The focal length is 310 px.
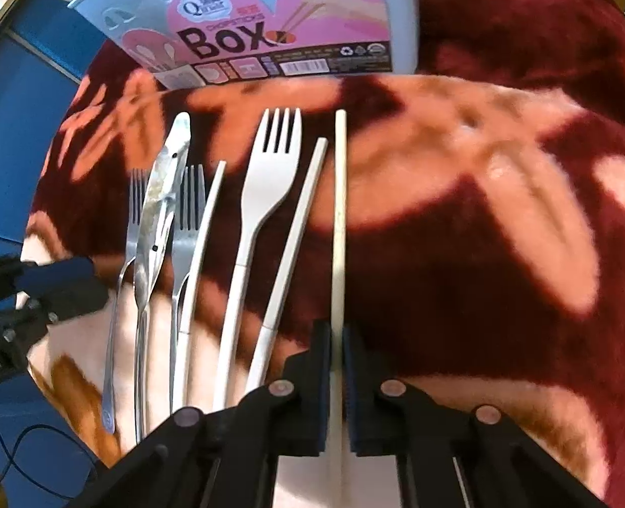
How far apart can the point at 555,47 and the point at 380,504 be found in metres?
0.27

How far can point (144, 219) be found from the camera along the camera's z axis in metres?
0.16

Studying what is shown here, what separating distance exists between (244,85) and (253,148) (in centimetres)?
5.2

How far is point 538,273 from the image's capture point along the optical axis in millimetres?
100

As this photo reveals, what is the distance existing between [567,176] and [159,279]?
8.38 inches

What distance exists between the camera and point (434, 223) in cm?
11.8

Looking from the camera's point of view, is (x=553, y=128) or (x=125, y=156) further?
(x=125, y=156)

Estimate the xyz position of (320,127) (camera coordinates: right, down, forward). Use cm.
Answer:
(0.3, -6.1, 14.1)

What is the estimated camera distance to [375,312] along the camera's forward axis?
119 millimetres

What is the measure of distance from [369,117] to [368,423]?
0.13 metres

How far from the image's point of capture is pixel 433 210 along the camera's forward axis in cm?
11.9

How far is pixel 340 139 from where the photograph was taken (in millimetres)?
134

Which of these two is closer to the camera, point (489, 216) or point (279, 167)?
point (489, 216)

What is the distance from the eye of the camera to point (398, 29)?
111 mm

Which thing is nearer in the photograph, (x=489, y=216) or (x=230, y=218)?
(x=489, y=216)

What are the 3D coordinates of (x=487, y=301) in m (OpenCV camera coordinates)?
(0.068, 0.019, 0.106)

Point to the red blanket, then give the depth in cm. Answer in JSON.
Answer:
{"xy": [511, 204], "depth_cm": 10.8}

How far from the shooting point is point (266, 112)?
0.478 ft
